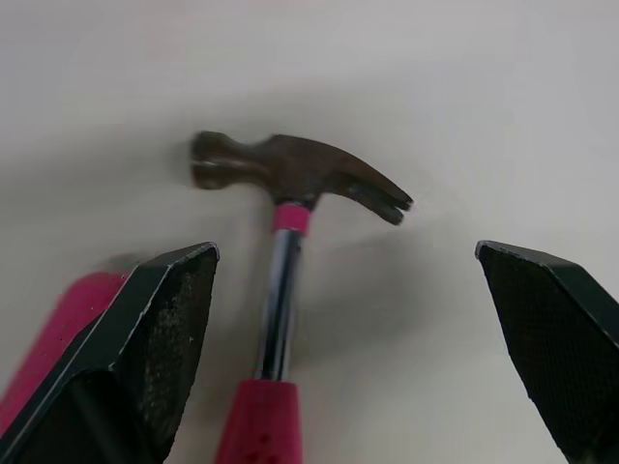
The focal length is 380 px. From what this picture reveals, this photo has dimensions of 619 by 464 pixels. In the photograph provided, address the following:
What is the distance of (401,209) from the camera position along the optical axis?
0.13 m

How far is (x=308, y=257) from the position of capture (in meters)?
0.12

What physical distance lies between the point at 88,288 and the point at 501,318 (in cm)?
10.4

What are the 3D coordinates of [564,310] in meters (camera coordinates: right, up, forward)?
(0.046, -0.014, 0.067)

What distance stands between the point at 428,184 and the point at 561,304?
77 mm

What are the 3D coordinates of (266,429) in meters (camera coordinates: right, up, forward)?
(-0.010, -0.047, 0.089)

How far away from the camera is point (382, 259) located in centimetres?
12.4

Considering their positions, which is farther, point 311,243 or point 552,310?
point 311,243

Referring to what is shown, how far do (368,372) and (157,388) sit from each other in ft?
0.20

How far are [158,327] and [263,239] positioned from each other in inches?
2.57

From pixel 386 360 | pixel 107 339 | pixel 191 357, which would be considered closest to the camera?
pixel 107 339

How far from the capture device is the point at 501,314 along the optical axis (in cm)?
8.9

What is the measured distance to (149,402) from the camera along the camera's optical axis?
6.2cm

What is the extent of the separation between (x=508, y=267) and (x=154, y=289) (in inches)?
2.96

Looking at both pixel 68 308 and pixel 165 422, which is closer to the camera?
pixel 165 422

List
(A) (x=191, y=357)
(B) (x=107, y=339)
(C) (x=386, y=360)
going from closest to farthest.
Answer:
(B) (x=107, y=339)
(A) (x=191, y=357)
(C) (x=386, y=360)

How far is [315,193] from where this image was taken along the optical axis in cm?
12.2

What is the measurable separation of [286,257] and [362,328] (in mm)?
31

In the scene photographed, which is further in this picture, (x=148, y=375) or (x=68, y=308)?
(x=68, y=308)

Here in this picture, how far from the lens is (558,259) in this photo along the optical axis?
7.6 centimetres

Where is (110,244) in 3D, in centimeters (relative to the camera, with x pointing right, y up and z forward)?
(-6.4, -0.4, 12.2)

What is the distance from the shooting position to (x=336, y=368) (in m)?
0.11

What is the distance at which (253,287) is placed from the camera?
0.12 metres
